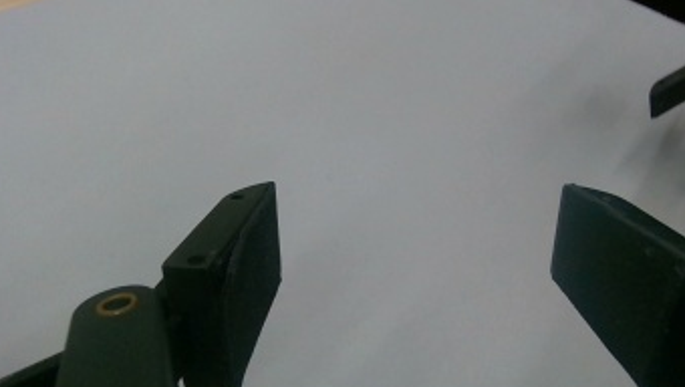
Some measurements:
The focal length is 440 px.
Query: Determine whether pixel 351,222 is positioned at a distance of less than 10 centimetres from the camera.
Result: no
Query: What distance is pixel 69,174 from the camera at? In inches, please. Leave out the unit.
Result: 9.3
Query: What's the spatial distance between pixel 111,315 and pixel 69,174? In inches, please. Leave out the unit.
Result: 8.0
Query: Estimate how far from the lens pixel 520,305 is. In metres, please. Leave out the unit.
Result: 0.214
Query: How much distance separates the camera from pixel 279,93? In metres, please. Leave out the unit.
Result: 0.290
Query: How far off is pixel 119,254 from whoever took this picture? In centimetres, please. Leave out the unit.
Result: 21.1
